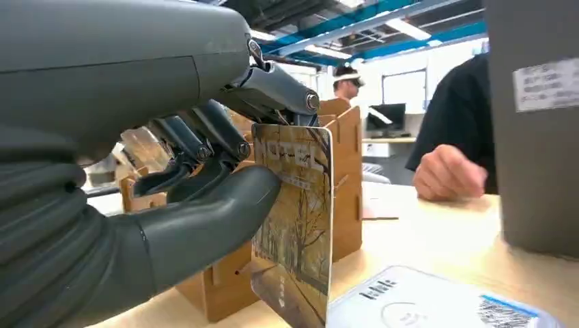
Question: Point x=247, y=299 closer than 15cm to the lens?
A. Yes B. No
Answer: B

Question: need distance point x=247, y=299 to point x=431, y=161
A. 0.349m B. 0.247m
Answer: A

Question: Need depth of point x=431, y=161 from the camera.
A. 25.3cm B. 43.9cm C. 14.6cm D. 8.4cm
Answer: B

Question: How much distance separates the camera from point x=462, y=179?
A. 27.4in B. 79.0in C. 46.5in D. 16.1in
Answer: D

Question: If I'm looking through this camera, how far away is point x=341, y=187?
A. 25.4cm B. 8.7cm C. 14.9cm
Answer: A

